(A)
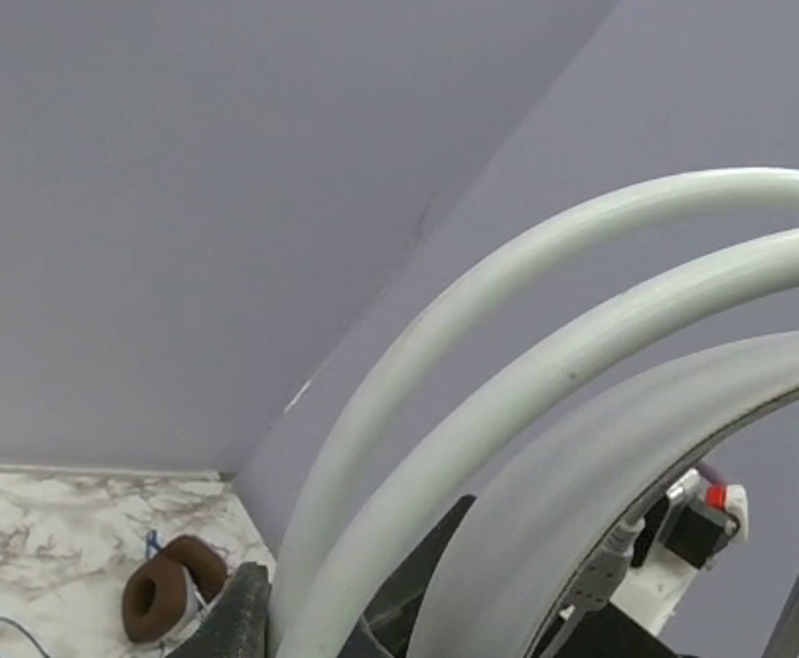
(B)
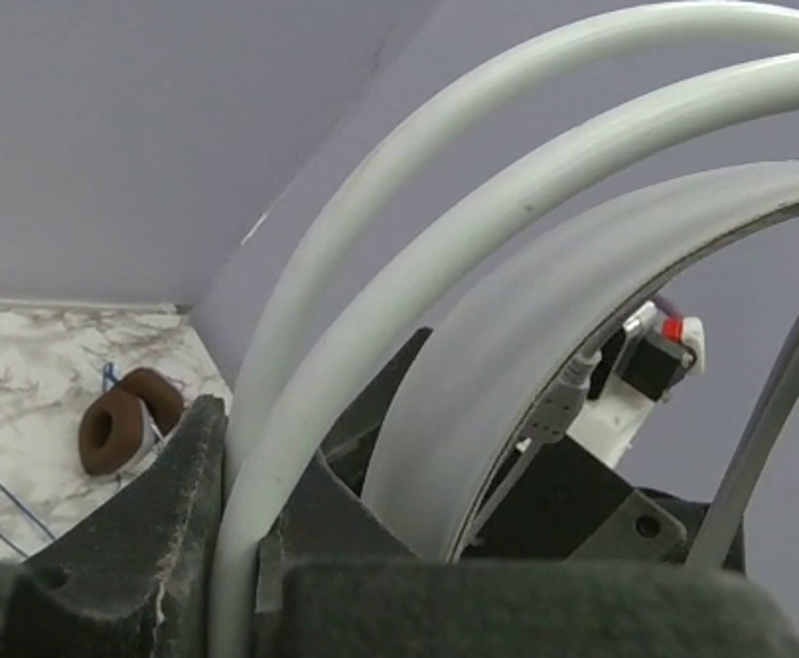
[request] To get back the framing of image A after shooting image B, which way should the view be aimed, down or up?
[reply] Up
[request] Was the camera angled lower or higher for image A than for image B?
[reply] Higher
